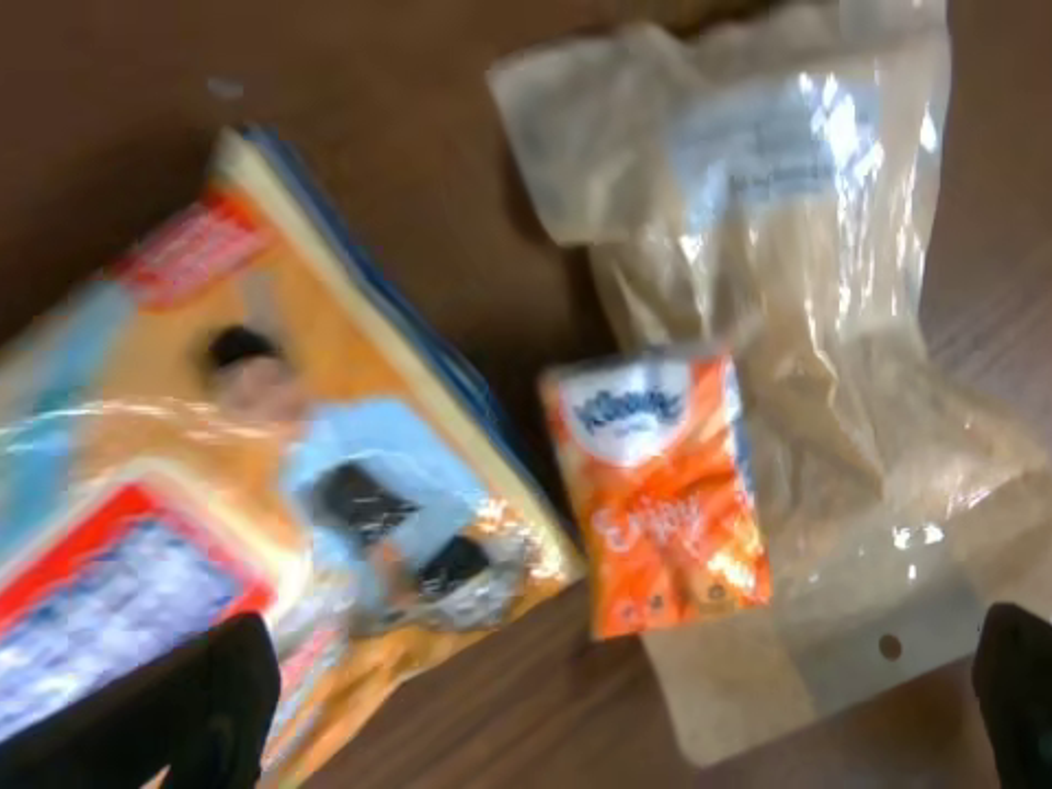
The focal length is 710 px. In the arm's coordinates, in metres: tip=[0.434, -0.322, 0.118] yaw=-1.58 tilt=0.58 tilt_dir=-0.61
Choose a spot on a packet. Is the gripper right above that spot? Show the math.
Packet: at (641, 413)
Going straight down, the gripper lands at: (500, 529)
Gap right in the image: about 0.035 m
Gap up in the image: about 0.030 m
Image right, in the arm's axes = (cos(yaw), sin(yaw)) = (cos(-1.58), sin(-1.58)) = (-0.009, -1.000)
Image up, in the arm's axes = (-sin(yaw), cos(yaw)) = (1.000, -0.009)
Move = gap right * image right + gap up * image up = 0.035 * (-0.009, -1.000) + 0.030 * (1.000, -0.009) = (0.030, -0.035) m
Goal = tip + move = (0.434, -0.322) + (0.030, -0.035) = (0.464, -0.357) m
Length of the move = sqrt(0.030^2 + (-0.035)^2) = 0.046 m
Lined up (within 0.02 m)? 0.046 >= 0.02, so no
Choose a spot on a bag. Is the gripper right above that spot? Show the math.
Bag: at (728, 154)
Going straight down, the gripper lands at: (500, 529)
Gap right in the image: about 0.060 m
Gap up in the image: about 0.103 m
Image right, in the arm's axes = (cos(yaw), sin(yaw)) = (cos(-1.58), sin(-1.58)) = (-0.009, -1.000)
Image up, in the arm's axes = (-sin(yaw), cos(yaw)) = (1.000, -0.009)
Move = gap right * image right + gap up * image up = 0.060 * (-0.009, -1.000) + 0.103 * (1.000, -0.009) = (0.102, -0.061) m
Goal = tip + move = (0.434, -0.322) + (0.102, -0.061) = (0.536, -0.383) m
Length of the move = sqrt(0.102^2 + (-0.061)^2) = 0.119 m
Lined up (within 0.02 m)? 0.119 >= 0.02, so no
